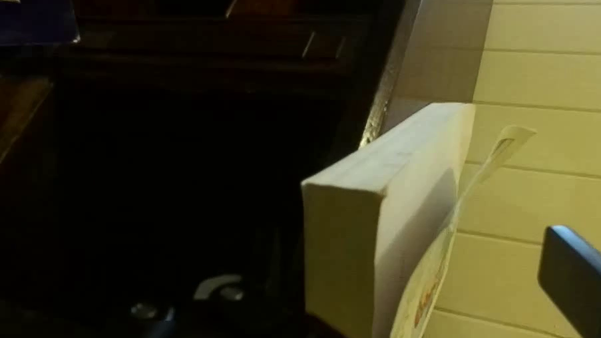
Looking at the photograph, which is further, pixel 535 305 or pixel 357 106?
pixel 535 305

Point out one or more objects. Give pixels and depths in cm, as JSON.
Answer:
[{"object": "thick pale-paged book", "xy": [341, 259], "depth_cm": 14.9}]

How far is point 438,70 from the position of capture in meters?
0.33

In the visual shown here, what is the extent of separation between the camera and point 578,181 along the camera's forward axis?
1.601ft

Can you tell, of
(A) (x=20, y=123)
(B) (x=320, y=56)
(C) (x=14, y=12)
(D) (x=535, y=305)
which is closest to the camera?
(B) (x=320, y=56)

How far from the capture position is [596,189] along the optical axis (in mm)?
478

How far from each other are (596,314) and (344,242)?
0.232ft

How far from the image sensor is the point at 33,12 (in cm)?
30.8

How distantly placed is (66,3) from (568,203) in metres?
0.47

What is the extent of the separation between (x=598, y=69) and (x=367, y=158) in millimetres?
509

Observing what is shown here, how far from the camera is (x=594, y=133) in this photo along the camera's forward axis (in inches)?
20.08

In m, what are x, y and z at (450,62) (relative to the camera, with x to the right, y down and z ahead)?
(0.117, -0.082, 0.376)

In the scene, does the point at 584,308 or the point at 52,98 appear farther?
the point at 52,98

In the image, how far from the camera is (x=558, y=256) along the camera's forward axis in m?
0.14

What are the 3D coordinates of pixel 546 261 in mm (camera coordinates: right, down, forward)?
(79, 30, 152)

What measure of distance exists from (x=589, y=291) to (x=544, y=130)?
0.45 metres

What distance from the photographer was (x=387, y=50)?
0.797 feet

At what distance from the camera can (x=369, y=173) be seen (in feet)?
0.50
